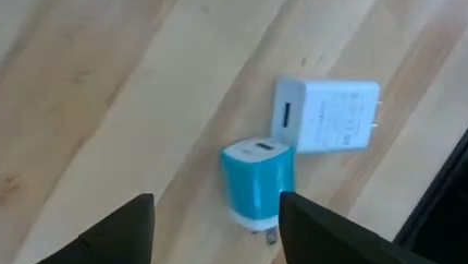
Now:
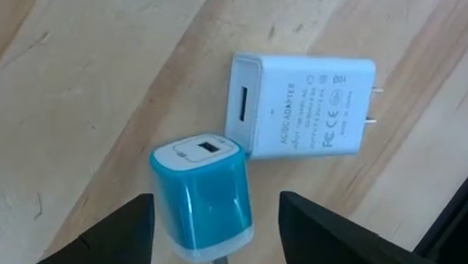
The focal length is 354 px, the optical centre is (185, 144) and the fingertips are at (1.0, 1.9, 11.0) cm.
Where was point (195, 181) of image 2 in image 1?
[257, 170]
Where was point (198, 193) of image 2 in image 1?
[262, 178]
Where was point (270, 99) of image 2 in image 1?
[309, 112]
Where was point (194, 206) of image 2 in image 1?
[259, 187]
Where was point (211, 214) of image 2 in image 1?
[270, 193]
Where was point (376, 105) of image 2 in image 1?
[377, 113]
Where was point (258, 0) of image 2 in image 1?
[295, 40]
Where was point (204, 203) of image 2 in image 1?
[265, 185]
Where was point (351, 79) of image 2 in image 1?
[362, 95]
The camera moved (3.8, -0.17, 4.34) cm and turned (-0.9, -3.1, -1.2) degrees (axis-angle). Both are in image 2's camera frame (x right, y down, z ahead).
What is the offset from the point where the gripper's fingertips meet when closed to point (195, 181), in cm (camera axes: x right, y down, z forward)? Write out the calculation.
In image 1: (257, 170)
Lens distortion: small
With the camera's turn undone = (257, 170) rotated by (0.9, 3.1, 1.2) degrees = (277, 166)
Disparity in x = 277 - 195 = 82 px
Pixels from centre = 277 - 185 = 92 px
Depth = (focal length * move right - pixels from centre * move ahead) / disparity = (354 * 3.8 - 92 * 4.34) / 82 = (1345.2 - 399.28) / 82 = 945.92 / 82 = 11.5 cm
Right of the camera = (x - centre x) * depth / focal length = (195 - 185) * 11.5 / 354 = 0.3 cm
Down from the camera = (y - centre y) * depth / focal length = (181 - 144) * 11.5 / 354 = 1.2 cm
Offset = (right, down, depth) - fingertips = (0.3, 1.2, 11.5) - (1.0, 1.9, 11.0) = (-0.7, -0.7, 0.5) cm
Between the fingers? maybe
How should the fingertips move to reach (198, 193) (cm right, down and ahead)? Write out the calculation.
In image 1: (262, 178)
Lens distortion: small
With the camera's turn undone = (262, 178) rotated by (0.9, 3.1, 1.2) degrees = (282, 175)
Disparity in x = 282 - 198 = 84 px
Pixels from centre = 282 - 185 = 97 px
Depth = (focal length * move right - pixels from centre * move ahead) / disparity = (354 * 3.8 - 97 * 4.34) / 84 = (1345.2 - 420.98) / 84 = 924.22 / 84 = 11.0 cm
Right of the camera = (x - centre x) * depth / focal length = (198 - 185) * 11.0 / 354 = 0.4 cm
Down from the camera = (y - centre y) * depth / focal length = (193 - 144) * 11.0 / 354 = 1.5 cm
Offset = (right, down, depth) - fingertips = (0.4, 1.5, 11.0) - (1.0, 1.9, 11.0) = (-0.6, -0.4, 0.0) cm
Between the fingers? yes
